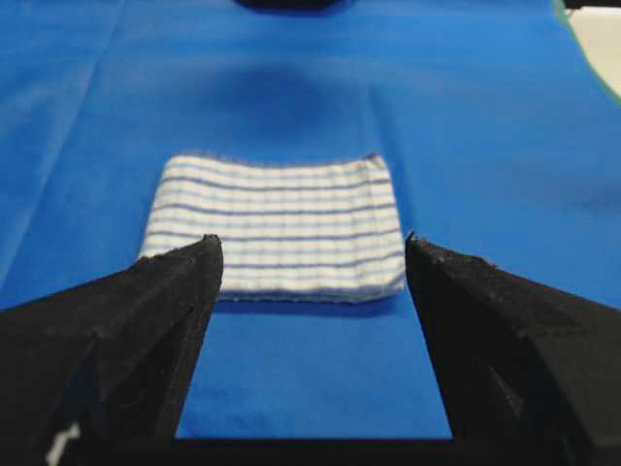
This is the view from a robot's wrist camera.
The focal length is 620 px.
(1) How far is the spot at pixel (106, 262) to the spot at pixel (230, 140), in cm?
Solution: Roughly 16.3 centimeters.
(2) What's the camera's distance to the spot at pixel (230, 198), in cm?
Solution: Roughly 47.1 centimeters.
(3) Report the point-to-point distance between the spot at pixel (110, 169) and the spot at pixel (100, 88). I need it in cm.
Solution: Roughly 12.5 centimeters.
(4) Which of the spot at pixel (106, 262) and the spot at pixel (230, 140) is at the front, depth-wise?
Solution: The spot at pixel (106, 262).
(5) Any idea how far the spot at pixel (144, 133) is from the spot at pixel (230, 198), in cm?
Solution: Roughly 11.9 centimeters.
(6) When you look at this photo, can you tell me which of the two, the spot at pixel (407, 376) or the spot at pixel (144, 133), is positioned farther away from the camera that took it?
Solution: The spot at pixel (144, 133).
